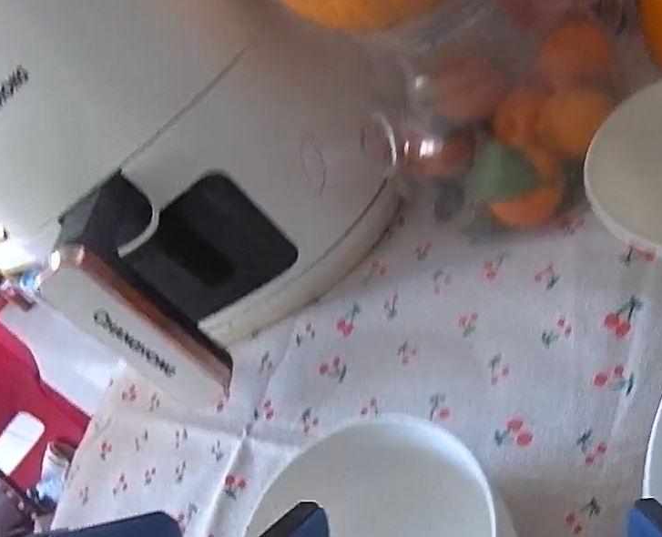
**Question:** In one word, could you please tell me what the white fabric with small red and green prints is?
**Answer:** Tablecloth

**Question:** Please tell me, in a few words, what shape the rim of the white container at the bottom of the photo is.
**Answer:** Round, like a circle

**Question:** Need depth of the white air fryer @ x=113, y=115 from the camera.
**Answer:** Approximately 312 mm.

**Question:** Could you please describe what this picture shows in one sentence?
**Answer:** A white kitchen appliance with a handle stands on a cherry-patterned tablecloth beside orange fruit in a clear plastic bag and some white round containers, with the dark tips of a gripper at the bottom edge.

